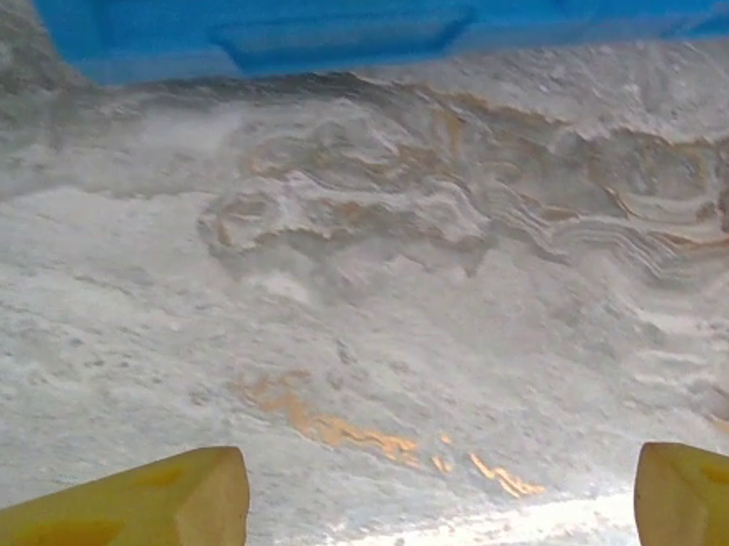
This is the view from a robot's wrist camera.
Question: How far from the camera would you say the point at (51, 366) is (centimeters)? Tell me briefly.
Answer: The depth is 23.1cm.

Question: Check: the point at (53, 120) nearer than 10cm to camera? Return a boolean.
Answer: False

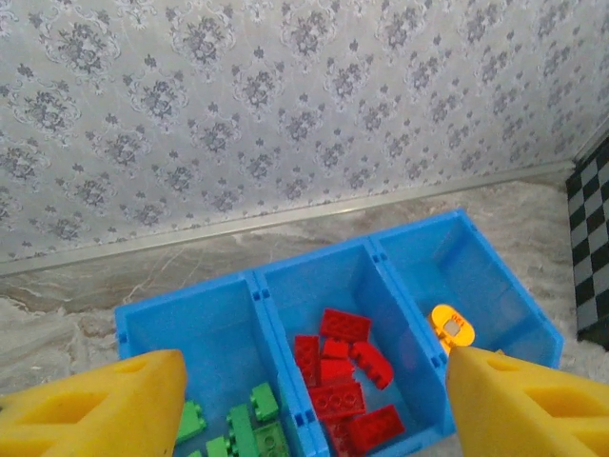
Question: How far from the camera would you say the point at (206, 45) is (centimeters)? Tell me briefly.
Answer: The depth is 39.6cm.

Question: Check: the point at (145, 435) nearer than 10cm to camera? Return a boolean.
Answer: True

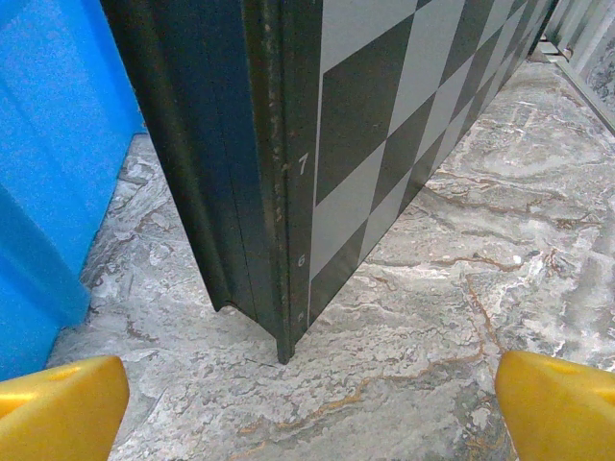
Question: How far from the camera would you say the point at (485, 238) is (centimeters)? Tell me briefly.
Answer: The depth is 20.3cm.

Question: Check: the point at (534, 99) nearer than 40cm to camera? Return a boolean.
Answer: True

